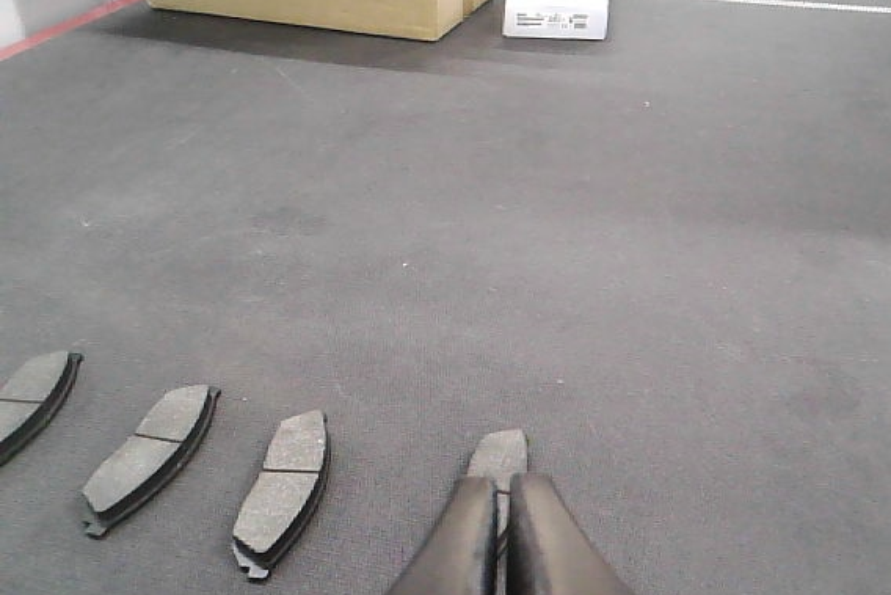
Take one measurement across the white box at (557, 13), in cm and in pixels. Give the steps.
Real size ~ 13.7 cm
Endpoints: (505, 13), (607, 13)
Apparent size = 607 - 505 = 102 px
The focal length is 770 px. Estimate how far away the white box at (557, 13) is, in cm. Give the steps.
Distance from the camera = focal length * real size / apparent size = 770 * 13.7 / 102 = 103.4 cm
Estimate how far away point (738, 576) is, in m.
0.389
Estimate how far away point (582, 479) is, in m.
0.437
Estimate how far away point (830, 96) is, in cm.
91.3
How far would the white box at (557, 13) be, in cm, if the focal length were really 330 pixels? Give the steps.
Distance from the camera = focal length * real size / apparent size = 330 * 13.7 / 102 = 44.3 cm
